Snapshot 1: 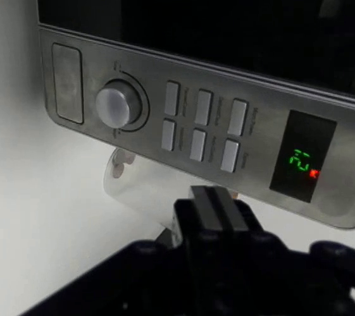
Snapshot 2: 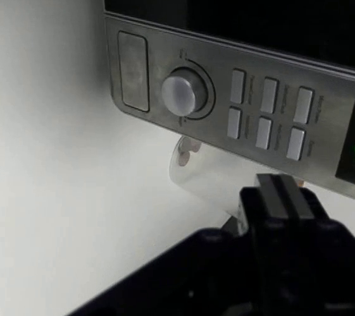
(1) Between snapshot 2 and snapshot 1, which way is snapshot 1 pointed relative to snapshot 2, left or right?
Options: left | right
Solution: right
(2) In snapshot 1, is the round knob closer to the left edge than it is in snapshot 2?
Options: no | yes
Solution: yes
